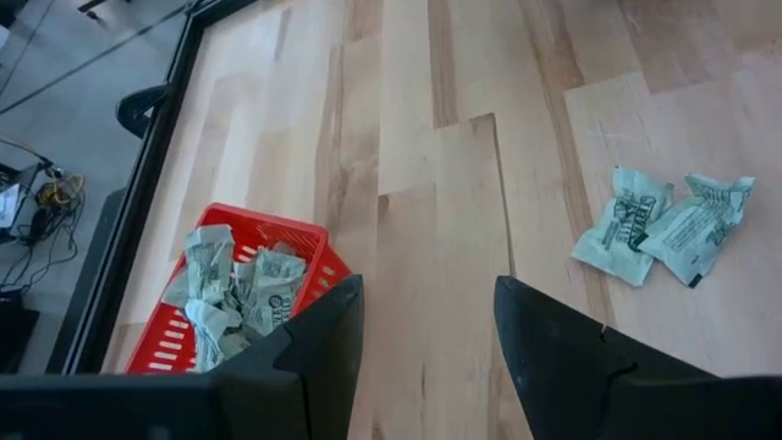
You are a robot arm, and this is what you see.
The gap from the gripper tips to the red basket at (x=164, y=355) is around 0.226 meters.
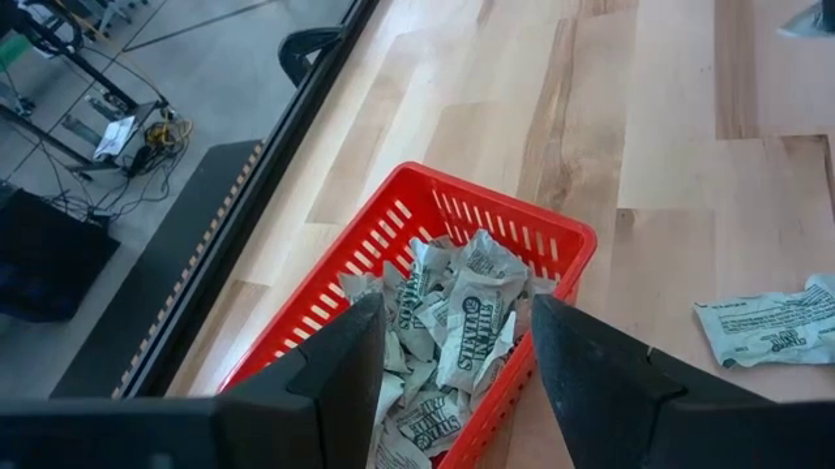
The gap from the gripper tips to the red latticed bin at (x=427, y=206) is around 0.130 meters.
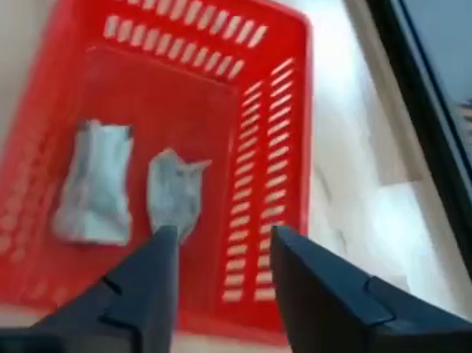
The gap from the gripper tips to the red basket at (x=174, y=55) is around 0.140 meters.
